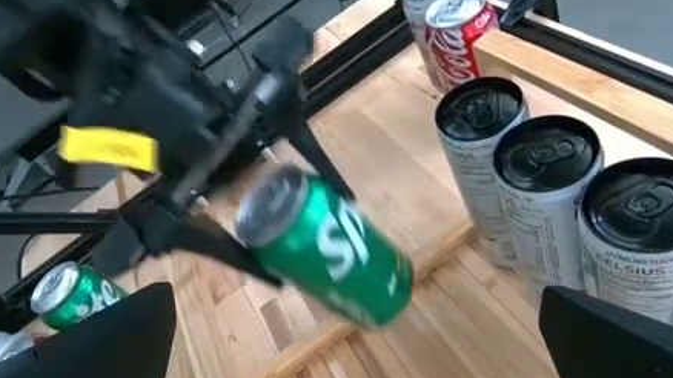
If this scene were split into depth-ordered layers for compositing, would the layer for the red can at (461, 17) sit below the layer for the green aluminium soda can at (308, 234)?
Yes.
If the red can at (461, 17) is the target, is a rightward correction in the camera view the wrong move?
No.
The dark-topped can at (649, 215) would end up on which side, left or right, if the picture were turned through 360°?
Right.
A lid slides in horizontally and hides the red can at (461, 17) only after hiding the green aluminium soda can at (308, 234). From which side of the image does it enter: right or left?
Left.
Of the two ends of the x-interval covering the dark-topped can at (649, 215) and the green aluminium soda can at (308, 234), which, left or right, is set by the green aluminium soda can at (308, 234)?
Left.
